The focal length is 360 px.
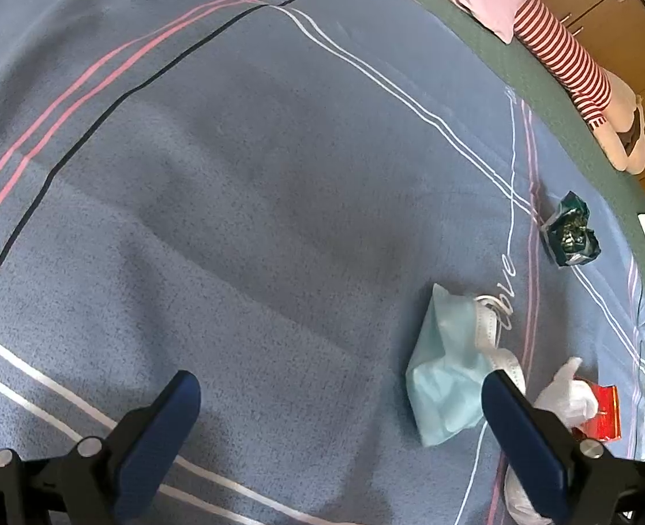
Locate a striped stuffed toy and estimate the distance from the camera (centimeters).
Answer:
(573,55), 65.9 centimeters

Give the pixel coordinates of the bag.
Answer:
(567, 400)

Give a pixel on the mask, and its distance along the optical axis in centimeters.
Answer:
(445, 366), 15.8 centimeters

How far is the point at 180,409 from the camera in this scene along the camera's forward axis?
0.309 feet

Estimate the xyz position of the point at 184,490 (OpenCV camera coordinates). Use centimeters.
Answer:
(-5.6, 8.9, 11.1)

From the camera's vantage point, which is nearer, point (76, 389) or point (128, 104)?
point (76, 389)

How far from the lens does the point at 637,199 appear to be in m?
0.82

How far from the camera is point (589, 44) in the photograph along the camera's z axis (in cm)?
80.9

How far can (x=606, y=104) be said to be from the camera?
2.262ft

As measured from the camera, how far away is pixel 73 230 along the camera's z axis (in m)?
0.13

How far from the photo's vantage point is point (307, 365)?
156 mm

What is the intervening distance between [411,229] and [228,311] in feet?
0.42

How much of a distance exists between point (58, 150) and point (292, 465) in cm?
18.4

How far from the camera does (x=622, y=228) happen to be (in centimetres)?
55.4

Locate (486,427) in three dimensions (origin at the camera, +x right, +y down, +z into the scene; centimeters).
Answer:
(10.4, 10.5, 19.2)

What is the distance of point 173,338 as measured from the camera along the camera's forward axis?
0.13 meters

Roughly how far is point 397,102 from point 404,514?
291mm

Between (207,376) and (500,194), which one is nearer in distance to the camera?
(207,376)

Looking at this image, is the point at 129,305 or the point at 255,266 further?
the point at 255,266

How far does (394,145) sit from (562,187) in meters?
0.32
